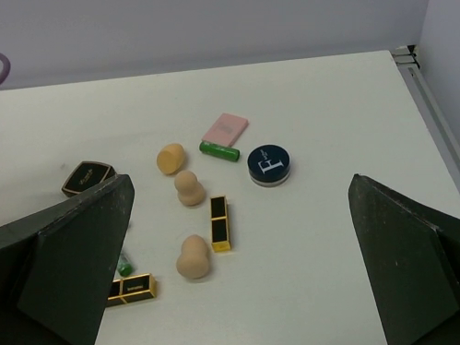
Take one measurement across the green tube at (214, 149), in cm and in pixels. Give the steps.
Physical span ~ 7.0 cm
Edges: (199, 146), (239, 156)
Apparent span = sqrt((239 - 199)**2 + (156 - 146)**2) = 41 px
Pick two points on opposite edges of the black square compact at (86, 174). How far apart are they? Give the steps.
Physical span ~ 7.8 cm
Edges: (62, 186), (108, 164)
Apparent span = sqrt((108 - 62)**2 + (186 - 164)**2) = 51 px
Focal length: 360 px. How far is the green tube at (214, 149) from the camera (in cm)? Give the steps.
Distance = focal length * physical span / apparent span = 360 * 7.0 / 41 = 61.5 cm
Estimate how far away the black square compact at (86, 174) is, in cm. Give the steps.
Distance = focal length * physical span / apparent span = 360 * 7.8 / 51 = 55.1 cm
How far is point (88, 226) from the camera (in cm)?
10.8
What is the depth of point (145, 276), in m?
0.440
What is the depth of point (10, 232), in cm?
8.5
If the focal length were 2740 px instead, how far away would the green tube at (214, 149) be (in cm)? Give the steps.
Distance = focal length * physical span / apparent span = 2740 * 7.0 / 41 = 467.8 cm
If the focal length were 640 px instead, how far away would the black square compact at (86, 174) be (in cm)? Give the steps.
Distance = focal length * physical span / apparent span = 640 * 7.8 / 51 = 97.9 cm
